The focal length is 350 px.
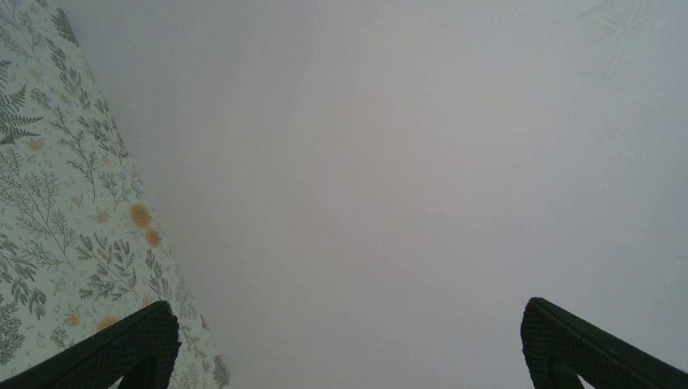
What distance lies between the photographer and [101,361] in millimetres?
67

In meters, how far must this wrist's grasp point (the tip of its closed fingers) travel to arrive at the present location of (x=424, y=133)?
0.43

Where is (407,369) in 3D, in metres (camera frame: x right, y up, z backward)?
(0.101, -0.281, -0.565)

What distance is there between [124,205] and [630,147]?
71.6 cm

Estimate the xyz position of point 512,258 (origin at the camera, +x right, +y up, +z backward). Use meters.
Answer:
(0.242, -0.089, -0.503)

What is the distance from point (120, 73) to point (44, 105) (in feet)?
0.40

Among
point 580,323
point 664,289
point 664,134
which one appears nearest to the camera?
point 580,323

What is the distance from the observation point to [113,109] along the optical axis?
55.6cm

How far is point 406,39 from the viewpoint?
46.7cm

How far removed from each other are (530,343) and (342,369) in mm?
558

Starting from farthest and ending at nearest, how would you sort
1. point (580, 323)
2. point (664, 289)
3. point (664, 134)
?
point (664, 289) → point (664, 134) → point (580, 323)

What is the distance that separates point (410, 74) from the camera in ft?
1.56

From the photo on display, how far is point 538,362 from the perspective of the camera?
0.284ft

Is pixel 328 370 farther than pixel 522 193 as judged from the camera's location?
Yes

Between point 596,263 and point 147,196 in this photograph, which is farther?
point 147,196

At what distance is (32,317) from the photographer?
0.37 m

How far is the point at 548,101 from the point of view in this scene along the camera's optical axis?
17.92 inches

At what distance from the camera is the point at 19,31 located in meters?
0.46

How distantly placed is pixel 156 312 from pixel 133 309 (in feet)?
1.59

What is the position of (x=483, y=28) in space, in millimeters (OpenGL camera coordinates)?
(179, 220, -450)

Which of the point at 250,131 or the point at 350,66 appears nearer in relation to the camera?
the point at 350,66

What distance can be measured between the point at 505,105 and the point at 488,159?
74 millimetres

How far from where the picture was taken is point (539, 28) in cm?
44.0

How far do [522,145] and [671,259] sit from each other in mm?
256

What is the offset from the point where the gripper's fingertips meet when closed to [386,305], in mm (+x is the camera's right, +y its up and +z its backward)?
(63, -135, -452)

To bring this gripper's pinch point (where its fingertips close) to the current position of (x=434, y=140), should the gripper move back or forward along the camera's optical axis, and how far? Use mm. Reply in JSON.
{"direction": "forward", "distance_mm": 392}

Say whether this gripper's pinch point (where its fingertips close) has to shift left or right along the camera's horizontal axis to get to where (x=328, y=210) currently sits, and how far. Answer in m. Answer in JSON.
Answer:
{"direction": "left", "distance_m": 0.027}
